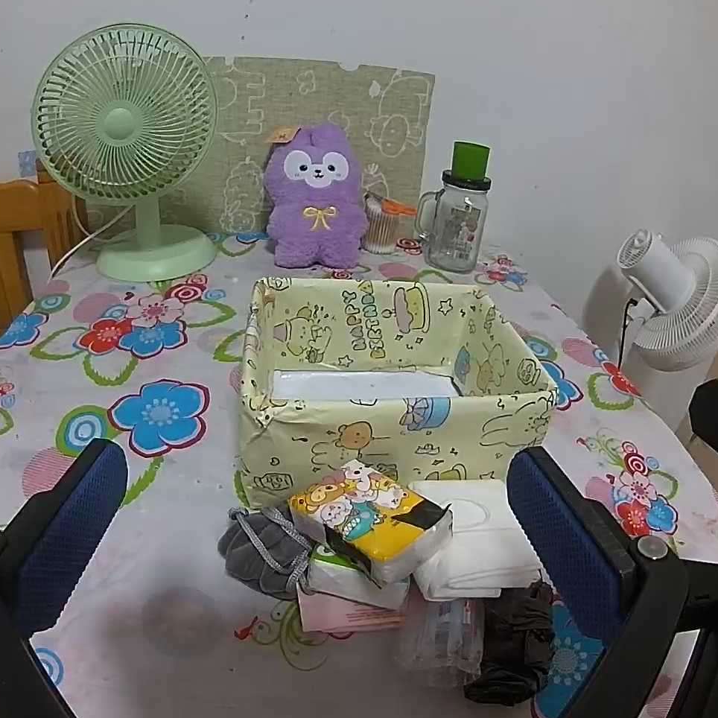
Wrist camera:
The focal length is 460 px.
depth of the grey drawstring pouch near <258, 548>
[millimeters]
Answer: 221 mm from the camera.
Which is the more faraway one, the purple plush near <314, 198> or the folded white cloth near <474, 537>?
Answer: It's the purple plush.
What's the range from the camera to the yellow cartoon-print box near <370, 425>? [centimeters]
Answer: Roughly 24.0 cm.
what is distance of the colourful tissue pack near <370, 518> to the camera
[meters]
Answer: 0.202 m, roughly.
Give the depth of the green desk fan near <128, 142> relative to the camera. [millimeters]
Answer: The depth is 436 mm.
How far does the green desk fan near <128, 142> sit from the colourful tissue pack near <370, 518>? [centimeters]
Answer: About 42.8 cm, straight-line.
